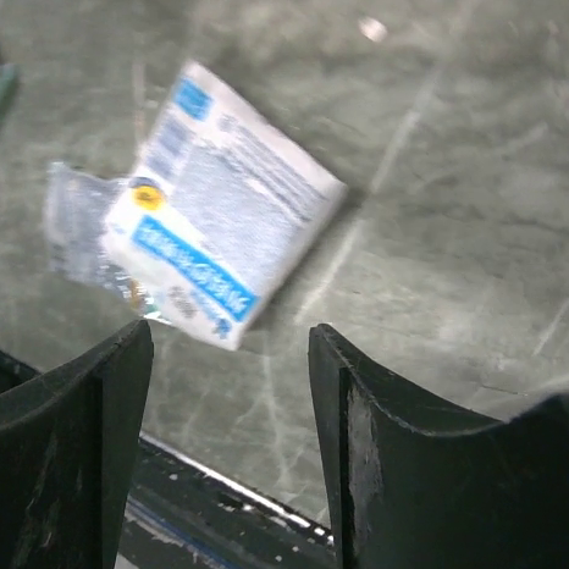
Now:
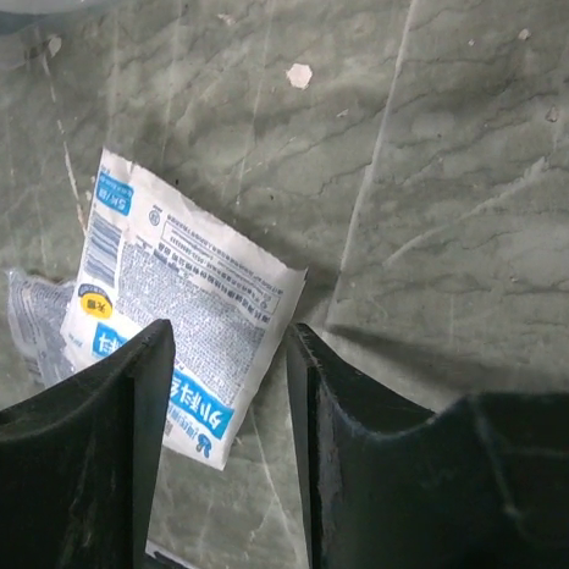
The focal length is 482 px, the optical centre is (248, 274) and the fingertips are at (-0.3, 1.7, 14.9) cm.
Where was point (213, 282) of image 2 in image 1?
[266, 185]
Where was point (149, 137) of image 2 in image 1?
[227, 60]
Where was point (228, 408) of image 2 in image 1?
[255, 295]
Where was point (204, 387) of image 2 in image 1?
[236, 277]
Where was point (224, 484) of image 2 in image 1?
[222, 373]
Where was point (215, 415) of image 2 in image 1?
[240, 301]
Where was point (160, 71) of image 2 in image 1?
[250, 5]
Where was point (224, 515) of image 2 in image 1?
[216, 402]
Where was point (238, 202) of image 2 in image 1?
[297, 127]
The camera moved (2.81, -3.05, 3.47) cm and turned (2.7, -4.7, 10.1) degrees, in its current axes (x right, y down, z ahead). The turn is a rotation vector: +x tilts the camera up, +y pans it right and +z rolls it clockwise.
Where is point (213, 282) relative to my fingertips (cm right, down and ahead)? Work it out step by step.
In image 1: (266, 185)
Lens distortion: small
Without the rotation = (266, 185) rotated by (-2.7, 4.7, -10.1) degrees = (291, 203)
Shift in y = 203 − 282 = -79 px
Pixels from centre = 203 − 274 = -71 px
Depth = (focal length × move down − pixels from centre × move ahead) / shift = (482 × (-3.05) − (-71) × 3.47) / (-79) = (-1470.1 − (-246.37)) / (-79) = -1223.73 / (-79) = 15.5 cm
Right of the camera = (x − centre x) × depth / focal length = (213 − 248) × 15.5 / 482 = -1.1 cm
Down from the camera = (y − centre y) × depth / focal length = (282 − 274) × 15.5 / 482 = 0.3 cm
Offset = (right, down, depth) − fingertips = (-1.1, 0.3, 15.5) − (-0.3, 1.7, 14.9) = (-0.8, -1.4, 0.6) cm
Between the fingers? maybe
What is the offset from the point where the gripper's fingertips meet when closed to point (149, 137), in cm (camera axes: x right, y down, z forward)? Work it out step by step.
In image 1: (227, 60)
Lens distortion: small
Without the rotation = (227, 60) rotated by (-2.7, 4.7, -10.1) degrees = (232, 91)
Shift in x = 232 − 149 = 83 px
Pixels from centre = 232 − 248 = -16 px
Depth = (focal length × move right − pixels from centre × move ahead) / shift = (482 × 2.81 − (-16) × 3.47) / 83 = (1354.42 − (-55.52)) / 83 = 1409.94 / 83 = 17.0 cm
Right of the camera = (x − centre x) × depth / focal length = (149 − 248) × 17.0 / 482 = -3.5 cm
Down from the camera = (y − centre y) × depth / focal length = (137 − 274) × 17.0 / 482 = -4.8 cm
Offset = (right, down, depth) − fingertips = (-3.5, -4.8, 17.0) − (-0.3, 1.7, 14.9) = (-3.2, -6.5, 2.1) cm
Between the fingers? no
